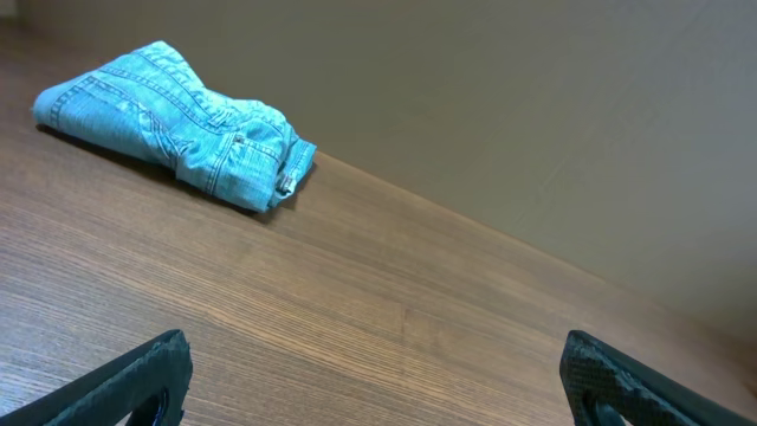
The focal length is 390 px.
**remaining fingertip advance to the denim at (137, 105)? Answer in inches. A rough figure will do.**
~13 in.

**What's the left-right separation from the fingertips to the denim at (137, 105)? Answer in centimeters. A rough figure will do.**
Left: 24 cm.

